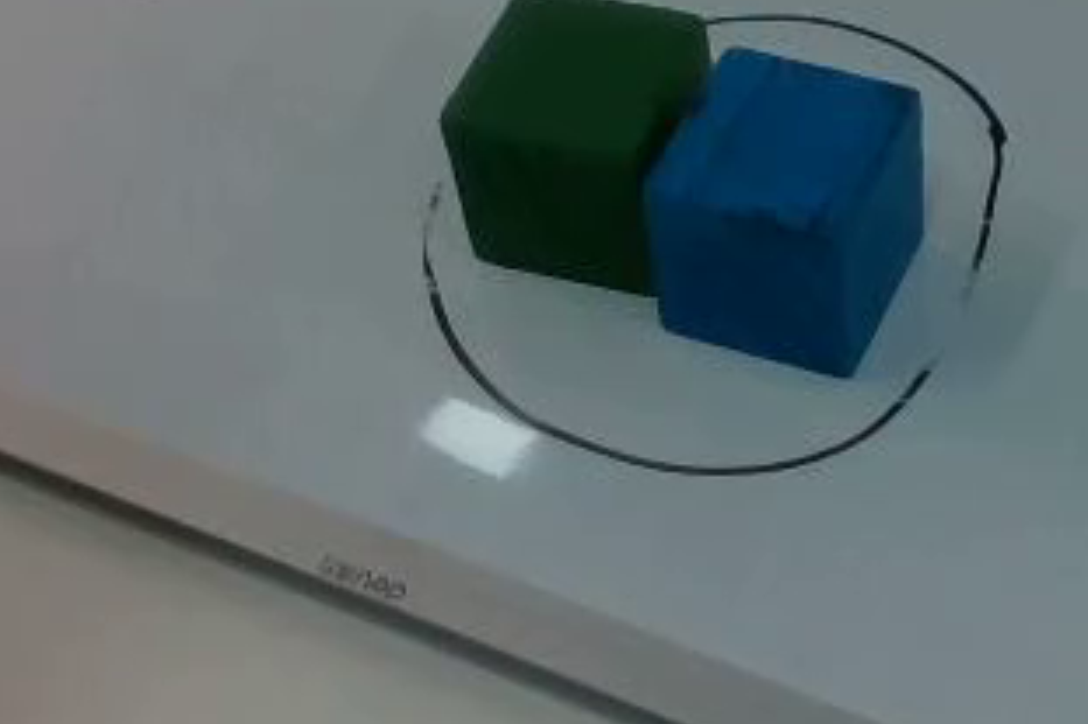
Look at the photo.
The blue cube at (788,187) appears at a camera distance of 18.1 in.
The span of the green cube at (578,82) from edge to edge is 2.0 in.
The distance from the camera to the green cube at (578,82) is 19.2 in.
